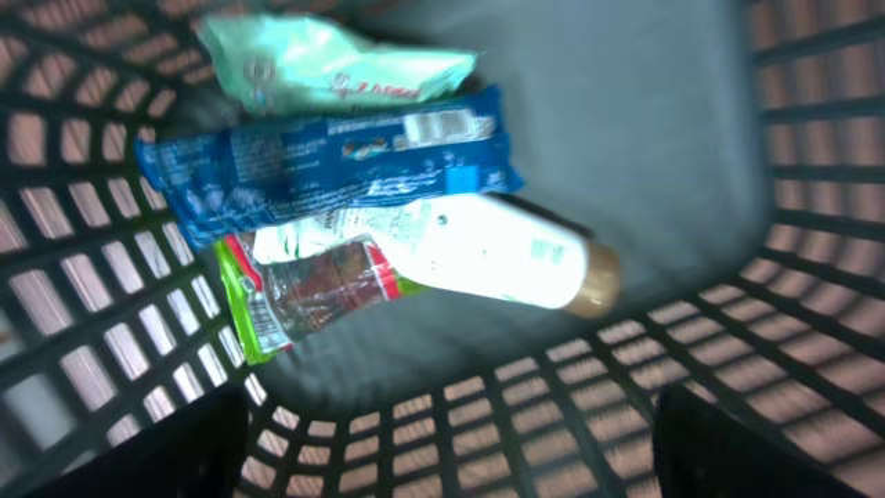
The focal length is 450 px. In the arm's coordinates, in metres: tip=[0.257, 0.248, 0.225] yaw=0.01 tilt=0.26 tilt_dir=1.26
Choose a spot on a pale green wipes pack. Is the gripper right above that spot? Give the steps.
Pale green wipes pack: pixel (296, 67)
Going straight down, the gripper lands at: (419, 251)
Offset right in the image ≈ -0.058 m
Offset up in the image ≈ 0.093 m
Image right, in the arm's axes = (cos(yaw), sin(yaw)) = (cos(0.01), sin(0.01)) = (1.000, 0.010)
Image up, in the arm's axes = (-sin(yaw), cos(yaw)) = (-0.010, 1.000)
Move = offset right * image right + offset up * image up = -0.058 * (1.000, 0.010) + 0.093 * (-0.010, 1.000) = (-0.059, 0.092) m
Target = tip + move = (0.257, 0.248) + (-0.059, 0.092) = (0.198, 0.340) m
Distance to move = sqrt((-0.059)^2 + 0.092^2) = 0.109 m
Lined up (within 0.02 m)? 0.109 >= 0.02, so no
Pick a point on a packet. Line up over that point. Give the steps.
Packet: pixel (266, 173)
Going straight down, the gripper lands at: (419, 251)
Offset right in the image ≈ -0.076 m
Offset up in the image ≈ 0.043 m
Image right, in the arm's axes = (cos(yaw), sin(yaw)) = (cos(0.01), sin(0.01)) = (1.000, 0.010)
Image up, in the arm's axes = (-sin(yaw), cos(yaw)) = (-0.010, 1.000)
Move = offset right * image right + offset up * image up = -0.076 * (1.000, 0.010) + 0.043 * (-0.010, 1.000) = (-0.076, 0.042) m
Target = tip + move = (0.257, 0.248) + (-0.076, 0.042) = (0.181, 0.290) m
Distance to move = sqrt((-0.076)^2 + 0.042^2) = 0.087 m
Lined up to begin with (within 0.02 m)? 0.087 >= 0.02, so no
